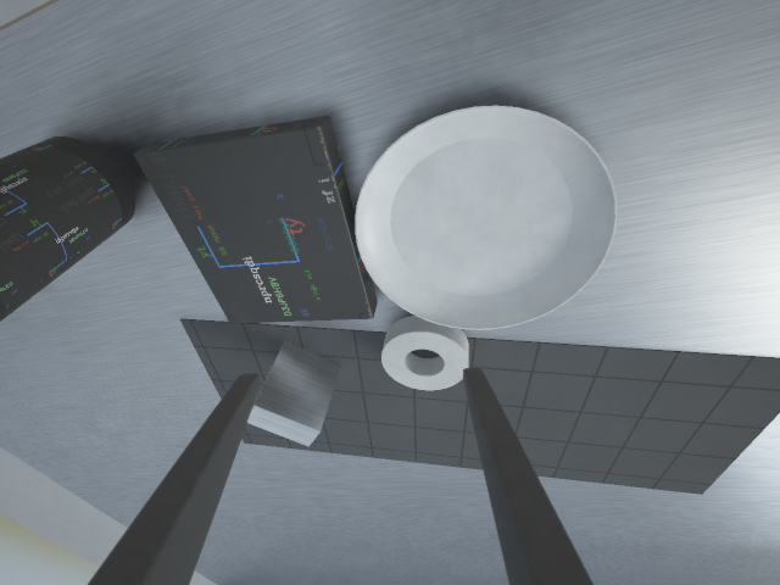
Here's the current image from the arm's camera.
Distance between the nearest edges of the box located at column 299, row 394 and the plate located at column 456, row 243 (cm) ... 11
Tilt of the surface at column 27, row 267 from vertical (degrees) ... 0
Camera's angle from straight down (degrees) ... 40
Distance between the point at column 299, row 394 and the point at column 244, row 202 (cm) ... 16
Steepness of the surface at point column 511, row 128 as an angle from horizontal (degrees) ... 27
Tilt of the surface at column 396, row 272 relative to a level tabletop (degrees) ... 28
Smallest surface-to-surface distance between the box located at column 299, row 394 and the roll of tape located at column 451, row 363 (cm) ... 5
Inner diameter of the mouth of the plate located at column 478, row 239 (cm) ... 15
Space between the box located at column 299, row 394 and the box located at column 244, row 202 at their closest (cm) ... 4
